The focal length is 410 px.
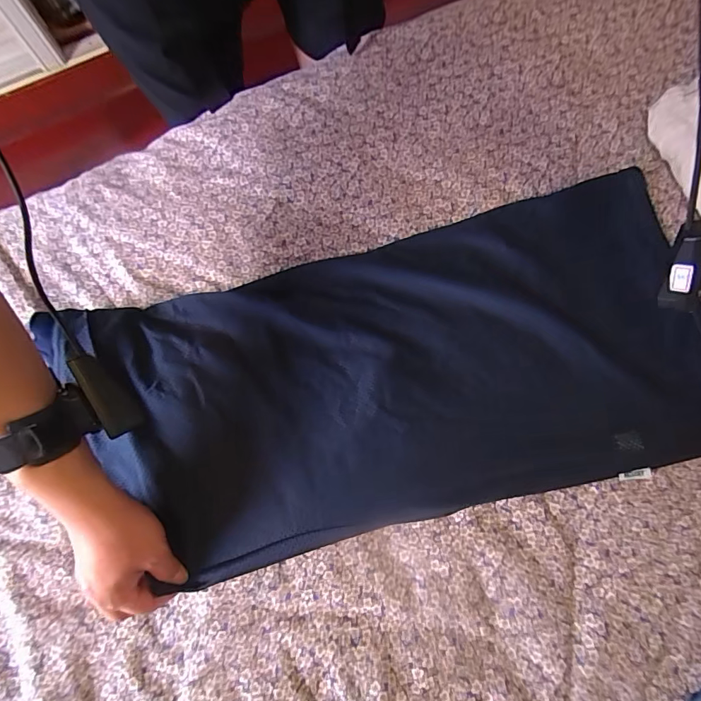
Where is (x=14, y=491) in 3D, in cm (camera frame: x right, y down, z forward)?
(-33.8, 14.6, 41.9)

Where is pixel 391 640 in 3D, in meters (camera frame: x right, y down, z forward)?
(0.040, 0.277, 0.363)

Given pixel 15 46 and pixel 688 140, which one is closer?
pixel 688 140

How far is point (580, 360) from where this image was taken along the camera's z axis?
0.43 metres

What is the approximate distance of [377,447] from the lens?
402 mm

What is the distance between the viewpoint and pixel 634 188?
18.90 inches

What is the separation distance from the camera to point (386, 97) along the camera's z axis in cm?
54.1

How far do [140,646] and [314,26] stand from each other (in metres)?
0.72

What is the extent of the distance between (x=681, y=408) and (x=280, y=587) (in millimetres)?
443

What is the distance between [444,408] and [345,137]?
1.130ft

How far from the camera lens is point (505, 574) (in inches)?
14.61

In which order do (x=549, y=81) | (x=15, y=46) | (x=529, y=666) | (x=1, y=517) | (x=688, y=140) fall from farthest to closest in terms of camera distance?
(x=15, y=46), (x=549, y=81), (x=688, y=140), (x=1, y=517), (x=529, y=666)

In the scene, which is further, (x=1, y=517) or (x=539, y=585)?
(x=1, y=517)

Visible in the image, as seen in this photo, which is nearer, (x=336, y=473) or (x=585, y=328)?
(x=336, y=473)

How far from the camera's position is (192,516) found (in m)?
0.39

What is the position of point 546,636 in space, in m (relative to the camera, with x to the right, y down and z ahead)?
(0.184, 0.269, 0.353)

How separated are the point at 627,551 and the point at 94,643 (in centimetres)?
51.1

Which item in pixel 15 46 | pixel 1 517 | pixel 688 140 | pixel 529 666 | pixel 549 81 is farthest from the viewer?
pixel 15 46

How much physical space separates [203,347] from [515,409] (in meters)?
0.33

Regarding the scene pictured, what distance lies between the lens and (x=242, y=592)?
373mm

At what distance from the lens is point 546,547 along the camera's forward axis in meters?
0.38

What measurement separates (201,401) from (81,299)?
0.20 metres

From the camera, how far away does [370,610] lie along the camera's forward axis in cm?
36.8
